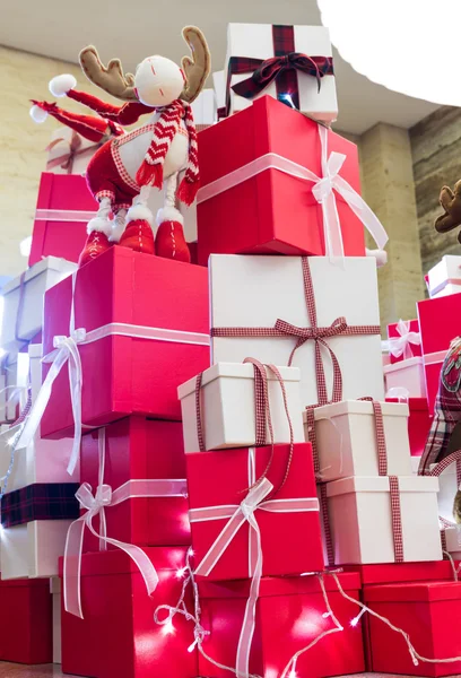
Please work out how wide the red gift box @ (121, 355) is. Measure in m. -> 0.35
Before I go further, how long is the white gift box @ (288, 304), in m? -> 0.40
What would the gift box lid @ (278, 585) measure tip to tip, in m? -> 0.30
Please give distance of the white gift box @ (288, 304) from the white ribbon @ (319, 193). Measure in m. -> 0.29
